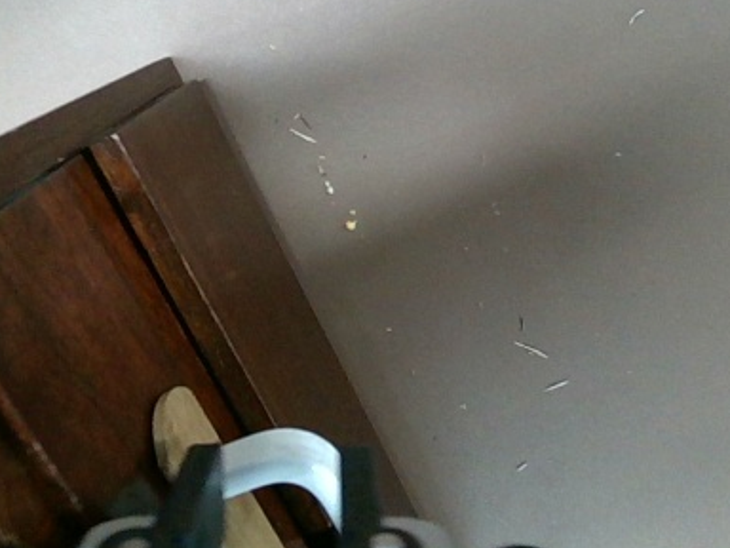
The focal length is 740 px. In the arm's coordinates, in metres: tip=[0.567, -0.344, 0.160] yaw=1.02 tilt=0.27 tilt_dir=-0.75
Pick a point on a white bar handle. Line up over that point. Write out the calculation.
White bar handle: pixel (280, 465)
Going straight down, the gripper lands at: (280, 467)
Offset right in the image ≈ -0.001 m
Offset up in the image ≈ 0.001 m
Image right, in the arm's axes = (cos(yaw), sin(yaw)) = (cos(1.02), sin(1.02)) = (0.523, 0.852)
Image up, in the arm's axes = (-sin(yaw), cos(yaw)) = (-0.852, 0.523)
Move = offset right × image right + offset up × image up = -0.001 × (0.523, 0.852) + 0.001 × (-0.852, 0.523) = (-0.001, 0.000) m
Target = tip + move = (0.567, -0.344) + (-0.001, 0.000) = (0.566, -0.344) m
Distance to move = √((-0.001)² + 0.000²) = 0.001 m
Already lined up (within 0.02 m)? 0.001 < 0.02, so yes
